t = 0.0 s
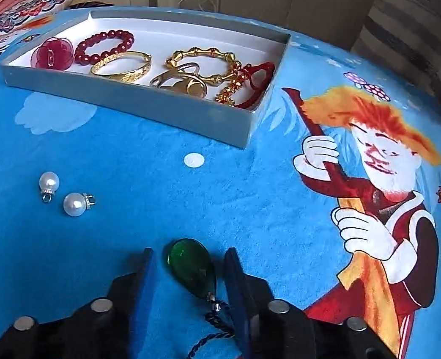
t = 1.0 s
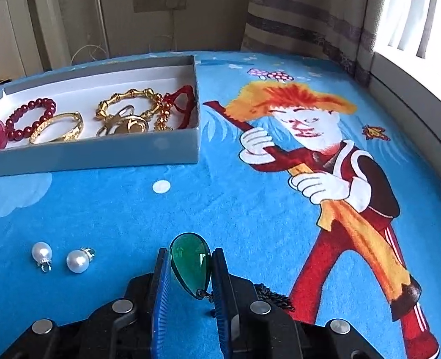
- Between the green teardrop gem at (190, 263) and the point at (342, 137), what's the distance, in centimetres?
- Approx. 20.6 centimeters
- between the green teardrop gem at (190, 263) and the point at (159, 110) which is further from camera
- The point at (159, 110)
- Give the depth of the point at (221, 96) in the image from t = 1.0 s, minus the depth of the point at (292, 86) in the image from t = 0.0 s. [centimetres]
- 4.7 centimeters
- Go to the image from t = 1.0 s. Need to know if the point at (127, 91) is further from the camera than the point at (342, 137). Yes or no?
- Yes
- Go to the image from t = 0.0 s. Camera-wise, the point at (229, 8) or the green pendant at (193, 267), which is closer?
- The green pendant at (193, 267)
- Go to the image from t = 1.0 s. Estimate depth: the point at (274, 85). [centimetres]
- Approx. 31.5 centimeters
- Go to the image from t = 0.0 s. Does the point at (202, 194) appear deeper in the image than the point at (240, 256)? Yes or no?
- Yes
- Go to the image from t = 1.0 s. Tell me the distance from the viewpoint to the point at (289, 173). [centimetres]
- Approx. 20.1 centimeters
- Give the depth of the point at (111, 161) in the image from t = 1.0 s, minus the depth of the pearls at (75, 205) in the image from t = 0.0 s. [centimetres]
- 6.1 centimeters
